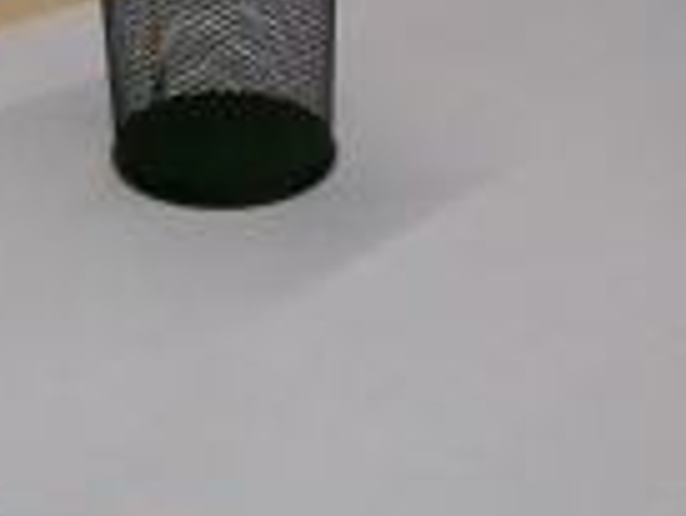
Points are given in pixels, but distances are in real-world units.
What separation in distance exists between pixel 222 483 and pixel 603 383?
11.0 centimetres

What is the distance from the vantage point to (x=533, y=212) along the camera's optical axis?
0.384 meters

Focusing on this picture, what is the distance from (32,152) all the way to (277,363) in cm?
15.7

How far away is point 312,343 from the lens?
31.8 cm

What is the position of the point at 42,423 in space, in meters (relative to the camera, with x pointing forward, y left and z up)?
(0.285, 0.078, -0.043)

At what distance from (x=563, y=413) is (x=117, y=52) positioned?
0.615 feet

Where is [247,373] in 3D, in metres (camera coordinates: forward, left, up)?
(0.306, 0.026, -0.032)

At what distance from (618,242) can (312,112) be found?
11.4cm

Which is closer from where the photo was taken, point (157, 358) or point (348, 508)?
point (348, 508)

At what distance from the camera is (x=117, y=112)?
379 millimetres

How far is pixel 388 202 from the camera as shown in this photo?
0.385 metres

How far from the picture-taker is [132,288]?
0.338 meters

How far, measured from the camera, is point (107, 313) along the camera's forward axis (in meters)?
0.326

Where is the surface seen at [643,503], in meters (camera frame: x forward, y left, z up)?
(0.267, -0.073, -0.059)

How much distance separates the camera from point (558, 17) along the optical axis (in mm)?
548

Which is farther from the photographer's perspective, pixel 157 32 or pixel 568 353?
pixel 157 32

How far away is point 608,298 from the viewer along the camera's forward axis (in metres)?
0.340

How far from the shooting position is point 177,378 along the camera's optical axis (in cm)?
30.2

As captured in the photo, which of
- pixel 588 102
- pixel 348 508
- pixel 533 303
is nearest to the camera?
pixel 348 508

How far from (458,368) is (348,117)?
16.4cm

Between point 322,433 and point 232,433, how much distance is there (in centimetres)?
2.3

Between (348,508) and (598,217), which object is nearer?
(348,508)

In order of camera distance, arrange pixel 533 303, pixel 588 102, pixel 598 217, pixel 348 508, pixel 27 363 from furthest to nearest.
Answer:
pixel 588 102, pixel 598 217, pixel 533 303, pixel 27 363, pixel 348 508
